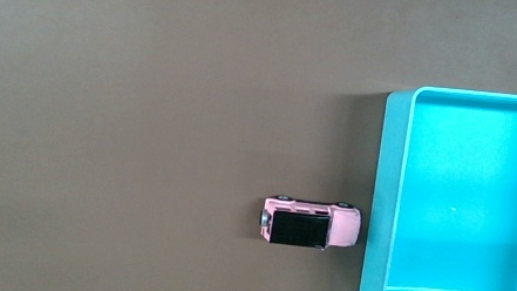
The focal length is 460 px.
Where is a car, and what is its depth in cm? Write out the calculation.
Location: (291, 221)
Endpoints: (260, 217), (359, 228)
Span in pixels = sqrt((359 - 260)**2 + (228 - 217)**2) = 100 px
Actual span ~ 12.7 cm
Depth = focal length * actual span / span in pixels = 460 * 12.7 / 100 = 58.4 cm
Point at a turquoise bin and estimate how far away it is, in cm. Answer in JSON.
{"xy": [491, 188], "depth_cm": 60.1}
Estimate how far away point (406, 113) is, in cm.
48.6
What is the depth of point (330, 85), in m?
0.57
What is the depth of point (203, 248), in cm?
60.1
